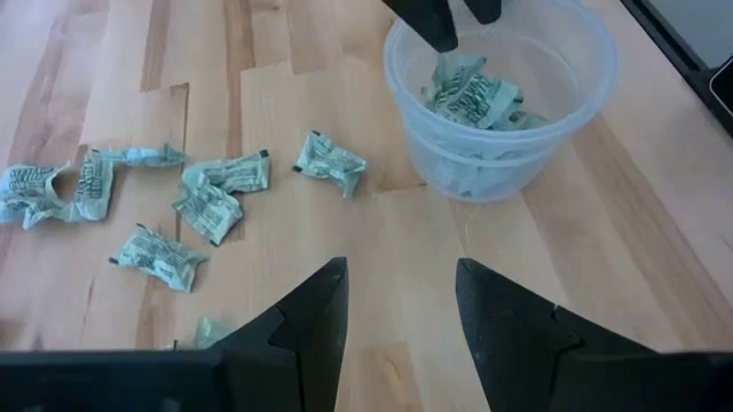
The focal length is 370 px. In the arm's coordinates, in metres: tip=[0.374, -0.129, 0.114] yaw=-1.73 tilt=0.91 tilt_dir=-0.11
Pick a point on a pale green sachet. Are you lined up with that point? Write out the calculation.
Pale green sachet: pixel (154, 253)
Going straight down, the gripper lands at: (402, 348)
Gap right in the image ~ -0.150 m
Gap up in the image ~ 0.055 m
Image right, in the arm's axes = (cos(yaw), sin(yaw)) = (cos(-1.73), sin(-1.73)) = (-0.159, -0.987)
Image up, in the arm's axes = (-sin(yaw), cos(yaw)) = (0.987, -0.159)
Move = gap right * image right + gap up * image up = -0.150 * (-0.159, -0.987) + 0.055 * (0.987, -0.159) = (0.078, 0.139) m
Goal = tip + move = (0.374, -0.129) + (0.078, 0.139) = (0.452, 0.010) m
Length of the move = sqrt(0.078**2 + 0.139**2) = 0.159 m
Lined up (within 0.02 m)? 0.159 >= 0.02, so no
